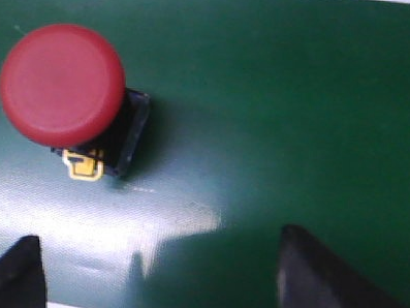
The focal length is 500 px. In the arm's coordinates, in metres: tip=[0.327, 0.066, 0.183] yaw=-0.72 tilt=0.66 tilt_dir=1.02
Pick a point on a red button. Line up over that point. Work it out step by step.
Red button: at (62, 84)
Spot straight below the gripper: (196, 274)
Offset right in the picture ≈ -0.029 m
Offset up in the picture ≈ 0.052 m
Picture right, in the arm's axes = (cos(yaw), sin(yaw)) = (cos(-0.72), sin(-0.72)) = (0.752, -0.659)
Picture up, in the arm's axes = (-sin(yaw), cos(yaw)) = (0.659, 0.752)
Move = offset right · picture right + offset up · picture up = -0.029 · (0.752, -0.659) + 0.052 · (0.659, 0.752) = (0.012, 0.058) m
Goal = tip + move = (0.327, 0.066) + (0.012, 0.058) = (0.339, 0.124) m
Length of the move = √(0.012² + 0.058²) = 0.059 m
Lined up to begin with (within 0.02 m)? 0.059 ≥ 0.02, so no
